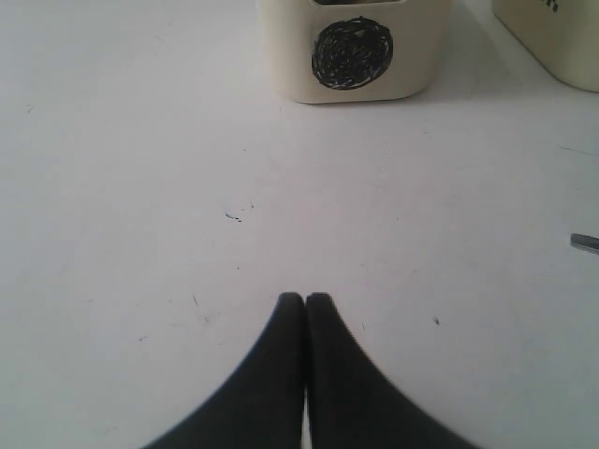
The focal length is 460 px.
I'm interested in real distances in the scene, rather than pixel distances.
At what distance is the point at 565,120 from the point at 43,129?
0.455m

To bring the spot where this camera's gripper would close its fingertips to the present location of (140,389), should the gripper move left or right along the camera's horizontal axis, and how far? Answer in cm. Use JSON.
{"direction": "left", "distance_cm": 8.1}

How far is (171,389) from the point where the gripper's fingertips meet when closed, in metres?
0.145

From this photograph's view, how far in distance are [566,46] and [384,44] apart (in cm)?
16.6

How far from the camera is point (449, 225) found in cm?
31.1

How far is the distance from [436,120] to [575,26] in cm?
13.5

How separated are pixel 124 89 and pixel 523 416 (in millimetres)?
430

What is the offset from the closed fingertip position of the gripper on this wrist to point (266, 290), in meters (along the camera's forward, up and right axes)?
(0.157, -0.020, -0.021)

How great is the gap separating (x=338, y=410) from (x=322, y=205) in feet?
0.864

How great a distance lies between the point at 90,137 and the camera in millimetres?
404

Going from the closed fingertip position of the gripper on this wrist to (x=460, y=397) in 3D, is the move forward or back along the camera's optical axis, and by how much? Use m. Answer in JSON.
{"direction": "forward", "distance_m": 0.106}

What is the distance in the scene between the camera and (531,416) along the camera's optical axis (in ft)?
0.714

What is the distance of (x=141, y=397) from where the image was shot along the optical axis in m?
0.231

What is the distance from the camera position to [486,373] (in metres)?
0.234

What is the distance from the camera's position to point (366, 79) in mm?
404

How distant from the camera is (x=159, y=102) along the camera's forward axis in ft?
1.454

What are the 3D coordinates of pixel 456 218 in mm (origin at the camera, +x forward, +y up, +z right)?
(316, -10, 108)

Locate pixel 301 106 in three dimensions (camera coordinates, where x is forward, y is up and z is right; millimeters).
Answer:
(429, 91, 4)

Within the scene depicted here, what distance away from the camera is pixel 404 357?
24.1 centimetres

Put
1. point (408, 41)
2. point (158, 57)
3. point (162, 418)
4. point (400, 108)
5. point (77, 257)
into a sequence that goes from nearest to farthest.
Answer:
point (162, 418) < point (77, 257) < point (408, 41) < point (400, 108) < point (158, 57)

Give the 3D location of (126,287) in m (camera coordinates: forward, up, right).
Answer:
(0.282, -0.051, -0.104)

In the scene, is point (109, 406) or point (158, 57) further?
point (158, 57)

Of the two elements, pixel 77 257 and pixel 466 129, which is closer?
pixel 77 257

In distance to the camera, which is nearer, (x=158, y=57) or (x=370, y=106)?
(x=370, y=106)

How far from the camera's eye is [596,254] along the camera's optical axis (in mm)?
289

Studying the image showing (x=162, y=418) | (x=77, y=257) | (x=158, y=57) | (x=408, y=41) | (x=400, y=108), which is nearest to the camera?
(x=162, y=418)

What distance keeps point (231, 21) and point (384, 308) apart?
1.464ft
